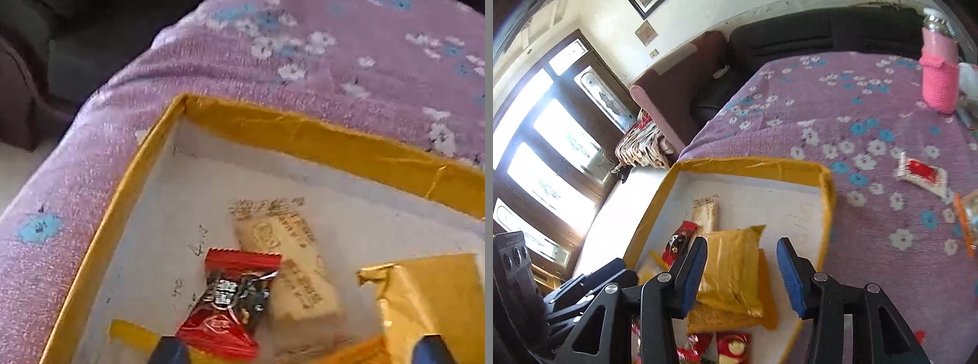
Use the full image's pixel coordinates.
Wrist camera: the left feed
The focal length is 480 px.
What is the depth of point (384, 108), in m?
0.347
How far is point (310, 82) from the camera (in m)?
0.365
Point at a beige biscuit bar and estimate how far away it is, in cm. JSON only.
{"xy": [285, 273], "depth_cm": 23.5}
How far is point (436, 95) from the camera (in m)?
0.423
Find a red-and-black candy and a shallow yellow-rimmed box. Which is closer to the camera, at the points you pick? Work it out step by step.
Red-and-black candy: at (231, 307), depth: about 20.5 cm
Shallow yellow-rimmed box: at (324, 136), depth: about 27.9 cm
Compare the depths: 20.5 < 27.9
Answer: red-and-black candy
